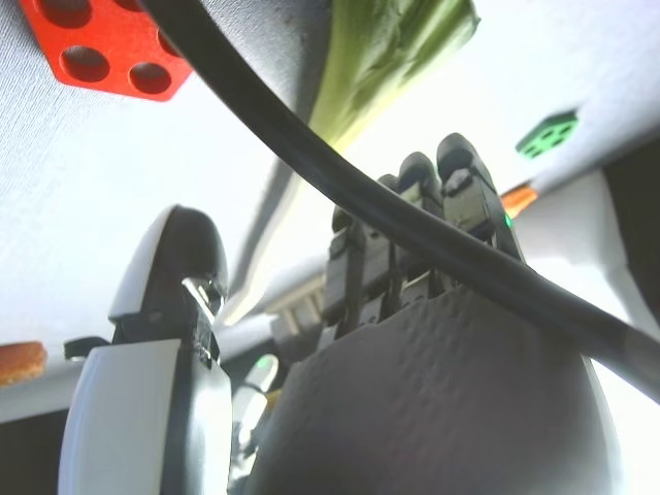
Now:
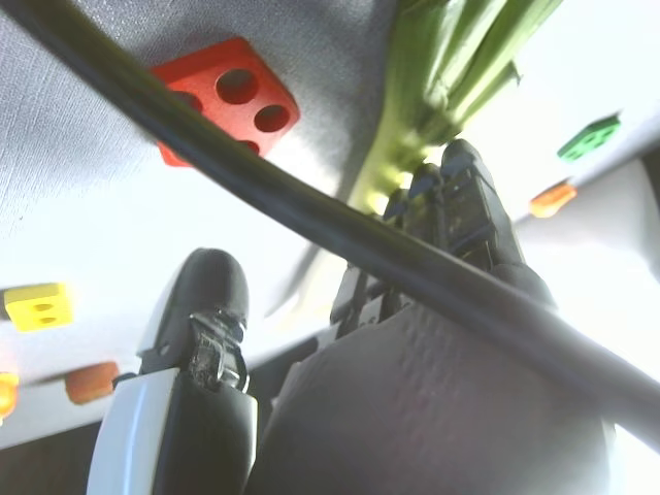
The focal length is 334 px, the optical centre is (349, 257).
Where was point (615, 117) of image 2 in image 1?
[572, 113]
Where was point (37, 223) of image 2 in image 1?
out of view
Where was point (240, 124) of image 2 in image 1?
[143, 38]
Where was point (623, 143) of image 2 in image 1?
[583, 148]
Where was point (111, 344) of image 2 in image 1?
[33, 321]
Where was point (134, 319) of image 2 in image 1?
[55, 290]
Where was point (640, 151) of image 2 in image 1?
[601, 160]
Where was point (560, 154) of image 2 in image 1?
[518, 148]
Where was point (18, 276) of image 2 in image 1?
out of view
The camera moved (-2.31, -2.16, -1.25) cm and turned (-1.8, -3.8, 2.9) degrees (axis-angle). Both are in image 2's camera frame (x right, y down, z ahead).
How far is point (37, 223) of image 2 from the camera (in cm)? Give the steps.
Match in image 1: out of view, so can't triangulate
Depth by eye: about 13.1 cm
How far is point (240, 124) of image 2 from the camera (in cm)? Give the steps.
Match in image 1: (143, 38)
Lens distortion: small
With the camera's turn undone = (143, 38) rotated by (1.8, 3.8, -2.9) degrees = (158, 42)
Disparity in x = 158 - 240 = -82 px
Pixels from centre = 158 - 349 = -191 px
Depth = (focal length * move right - pixels from centre * move ahead) / disparity = (334 * (-2.31) - (-191) * (-1.25)) / (-82) = (-771.54 - 238.75) / (-82) = -1010.29 / (-82) = 12.3 cm
